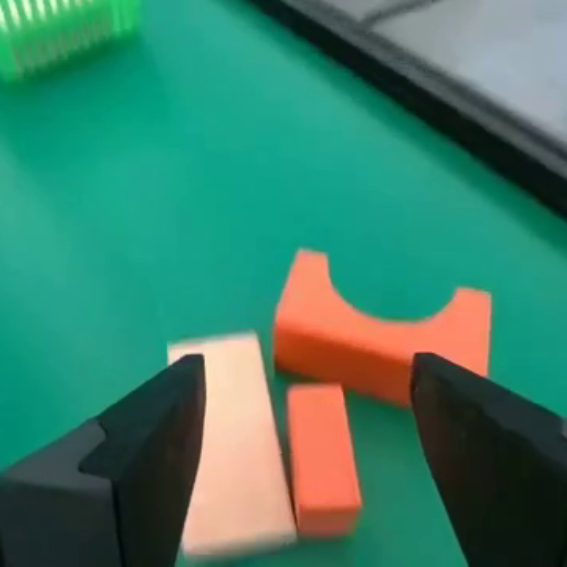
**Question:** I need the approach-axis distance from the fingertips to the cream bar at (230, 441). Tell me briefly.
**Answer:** 0.9 in in the pointing direction.

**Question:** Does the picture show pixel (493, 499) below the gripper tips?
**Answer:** Yes.

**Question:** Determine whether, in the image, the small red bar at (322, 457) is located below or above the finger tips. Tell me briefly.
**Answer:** In the image, the small red bar at (322, 457) is below the finger tips.

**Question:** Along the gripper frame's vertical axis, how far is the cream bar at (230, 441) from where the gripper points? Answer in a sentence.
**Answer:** The TCP, moving up or down in the gripper frame to center on the cream bar at (230, 441), needs to go 1.4 in down.

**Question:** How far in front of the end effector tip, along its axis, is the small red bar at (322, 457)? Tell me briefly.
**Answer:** 0.4 in.

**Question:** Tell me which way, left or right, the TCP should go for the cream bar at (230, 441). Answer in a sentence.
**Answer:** I'd say left.

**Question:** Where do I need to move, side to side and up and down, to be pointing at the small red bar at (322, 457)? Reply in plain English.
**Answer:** 0.2 in right and 1.2 in down to line up with the small red bar at (322, 457).

